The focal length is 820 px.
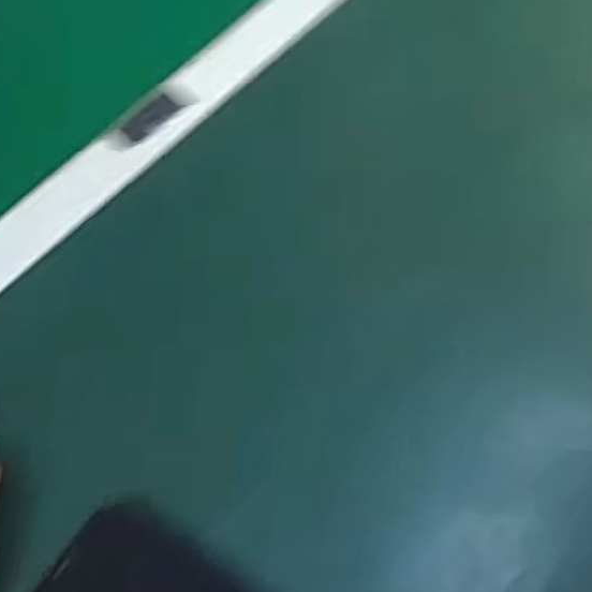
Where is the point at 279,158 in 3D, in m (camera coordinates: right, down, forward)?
(-0.010, -0.096, 0.566)

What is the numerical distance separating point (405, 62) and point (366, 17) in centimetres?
4.3

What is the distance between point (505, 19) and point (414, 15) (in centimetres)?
6.6

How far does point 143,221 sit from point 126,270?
0.112 ft

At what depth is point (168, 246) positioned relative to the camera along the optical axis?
0.546 m

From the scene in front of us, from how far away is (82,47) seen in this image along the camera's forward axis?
1072 mm

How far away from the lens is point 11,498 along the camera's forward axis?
48.5 cm

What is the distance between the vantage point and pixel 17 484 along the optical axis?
19.23 inches

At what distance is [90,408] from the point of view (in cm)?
50.7

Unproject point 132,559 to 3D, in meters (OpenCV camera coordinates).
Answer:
(-0.086, 0.141, 0.483)

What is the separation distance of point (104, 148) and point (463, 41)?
10.17 inches

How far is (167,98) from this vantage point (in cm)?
56.6

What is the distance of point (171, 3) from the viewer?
1.127 metres

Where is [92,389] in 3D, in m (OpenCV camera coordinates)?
(-0.115, 0.052, 0.512)

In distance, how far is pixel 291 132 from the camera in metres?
0.570

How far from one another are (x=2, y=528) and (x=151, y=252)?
0.572ft

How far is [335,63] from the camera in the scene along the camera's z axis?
0.572 meters
